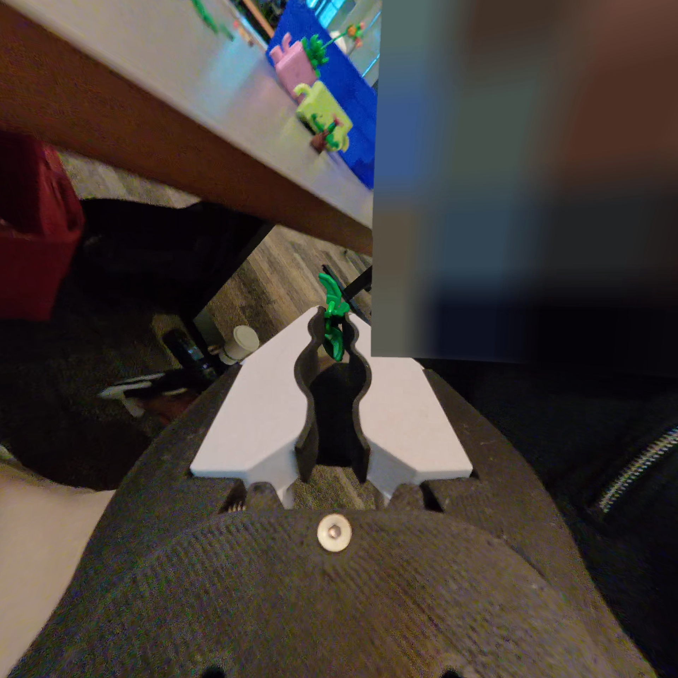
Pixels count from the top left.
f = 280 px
**Question:** Tell me the distance between the camera and pixel x=439, y=427. Answer in cm.
**Answer:** 7.4 centimetres.

**Question:** the depth at pixel x=452, y=466, in cm?
**Answer:** 6.5 centimetres or so.

**Question:** Depth reading at pixel x=245, y=220, in cm?
**Answer:** 72.6 centimetres, roughly.

**Question:** What is the depth value of pixel x=52, y=384, in cm?
**Answer:** It's about 57.2 centimetres away.

**Question:** Tell me which of pixel x=189, y=537 and pixel x=59, y=198 sits nearer to the lens.
**Answer:** Closer: pixel x=189, y=537

**Question:** What's the distance to pixel x=23, y=378 from the camera position, in cm?
**Answer:** It's 54.4 centimetres away.

**Question:** What's the as-the-crow-flies distance from pixel x=59, y=198 to pixel x=439, y=427, in cm?
**Answer:** About 77.8 centimetres, straight-line.

